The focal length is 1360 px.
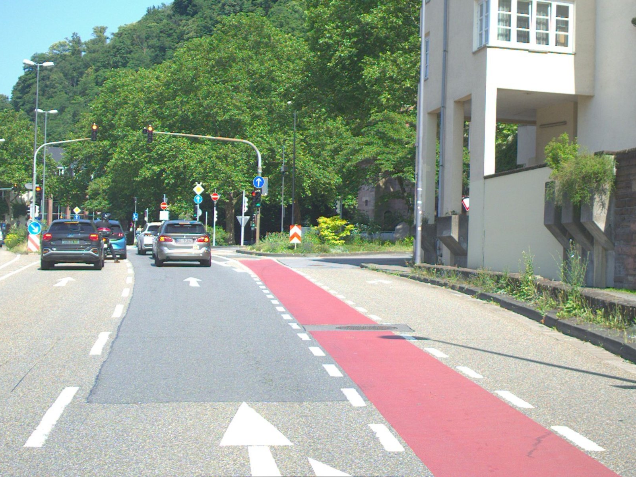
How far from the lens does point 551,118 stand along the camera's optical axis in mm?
45383

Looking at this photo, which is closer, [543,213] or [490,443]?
[490,443]

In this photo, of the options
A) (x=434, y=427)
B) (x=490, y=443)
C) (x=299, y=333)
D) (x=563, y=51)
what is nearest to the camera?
(x=490, y=443)

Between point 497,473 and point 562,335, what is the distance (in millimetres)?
10894

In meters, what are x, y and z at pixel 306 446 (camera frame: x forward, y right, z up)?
(9.01, -0.08, -1.37)

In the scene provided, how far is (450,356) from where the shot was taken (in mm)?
15115

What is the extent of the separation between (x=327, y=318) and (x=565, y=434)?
1164 centimetres

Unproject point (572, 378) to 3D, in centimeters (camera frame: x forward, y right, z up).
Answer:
(1317, 246, -134)

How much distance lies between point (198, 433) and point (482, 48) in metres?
33.2

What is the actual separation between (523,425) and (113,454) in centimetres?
308

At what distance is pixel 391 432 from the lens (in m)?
9.73

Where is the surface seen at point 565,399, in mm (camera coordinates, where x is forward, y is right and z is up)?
(11497, 2084, -1347)

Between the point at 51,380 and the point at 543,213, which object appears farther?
the point at 543,213

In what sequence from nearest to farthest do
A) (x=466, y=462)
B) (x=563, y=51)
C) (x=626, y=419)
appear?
(x=466, y=462)
(x=626, y=419)
(x=563, y=51)

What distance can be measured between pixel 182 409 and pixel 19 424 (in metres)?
1.41

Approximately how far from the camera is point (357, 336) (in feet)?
57.7

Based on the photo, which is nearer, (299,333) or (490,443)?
(490,443)

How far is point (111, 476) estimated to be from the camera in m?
8.01

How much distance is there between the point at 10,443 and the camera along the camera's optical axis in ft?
29.5

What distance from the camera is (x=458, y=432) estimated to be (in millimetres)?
9686

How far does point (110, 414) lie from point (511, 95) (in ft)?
108

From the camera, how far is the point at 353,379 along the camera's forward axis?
42.0 feet

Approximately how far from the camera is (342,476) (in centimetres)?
807
